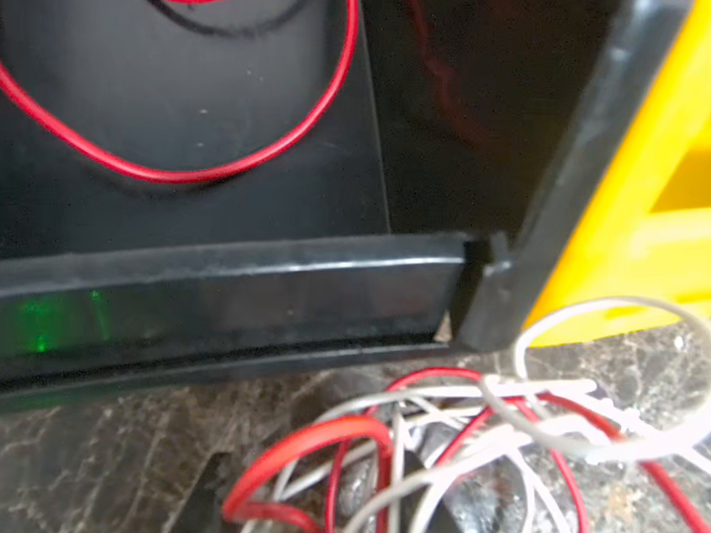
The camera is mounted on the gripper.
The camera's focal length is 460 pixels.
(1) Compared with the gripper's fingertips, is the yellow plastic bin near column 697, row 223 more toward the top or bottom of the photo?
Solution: Top.
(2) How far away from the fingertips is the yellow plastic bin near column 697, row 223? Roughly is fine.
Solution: 9 cm.
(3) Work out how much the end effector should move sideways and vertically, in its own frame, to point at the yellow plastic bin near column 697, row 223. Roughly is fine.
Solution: 7 cm to the right / 5 cm up.
